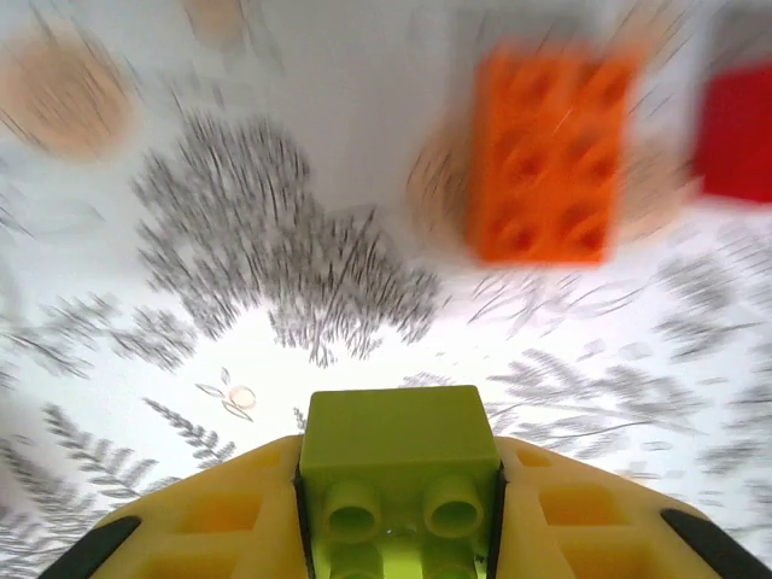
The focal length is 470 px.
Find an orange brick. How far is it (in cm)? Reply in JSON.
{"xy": [550, 111], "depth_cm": 10.1}
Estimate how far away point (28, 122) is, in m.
0.114
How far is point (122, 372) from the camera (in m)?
0.135
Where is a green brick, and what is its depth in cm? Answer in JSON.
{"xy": [401, 463], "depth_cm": 7.6}
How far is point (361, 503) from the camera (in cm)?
7.4
